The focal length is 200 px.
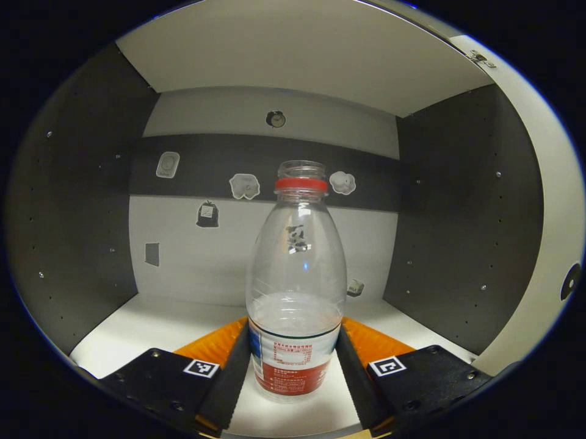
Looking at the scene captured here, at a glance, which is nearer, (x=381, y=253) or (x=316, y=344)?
(x=316, y=344)

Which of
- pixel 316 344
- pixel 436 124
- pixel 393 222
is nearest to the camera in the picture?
pixel 316 344

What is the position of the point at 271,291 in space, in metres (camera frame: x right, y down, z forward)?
(-0.011, 0.041, 0.091)

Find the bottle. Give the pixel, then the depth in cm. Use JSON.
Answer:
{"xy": [296, 287], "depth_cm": 9.0}

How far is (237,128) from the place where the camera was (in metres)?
0.27

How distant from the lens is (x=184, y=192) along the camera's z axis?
265 millimetres

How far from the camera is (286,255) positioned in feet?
0.31

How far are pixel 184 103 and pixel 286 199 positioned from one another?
32.4cm

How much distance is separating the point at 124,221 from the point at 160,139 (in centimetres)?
16.5

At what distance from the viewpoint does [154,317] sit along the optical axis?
207 millimetres

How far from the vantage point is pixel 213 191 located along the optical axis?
10.77 inches

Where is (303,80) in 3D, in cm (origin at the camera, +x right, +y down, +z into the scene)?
(1.7, -25.9, 24.1)

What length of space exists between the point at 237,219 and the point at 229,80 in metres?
0.27

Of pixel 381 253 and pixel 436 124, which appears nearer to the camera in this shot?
pixel 436 124

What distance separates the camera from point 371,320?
280 mm

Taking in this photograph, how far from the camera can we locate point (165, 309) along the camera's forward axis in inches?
9.57

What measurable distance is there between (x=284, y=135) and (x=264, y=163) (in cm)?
6.3

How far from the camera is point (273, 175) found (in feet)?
0.94
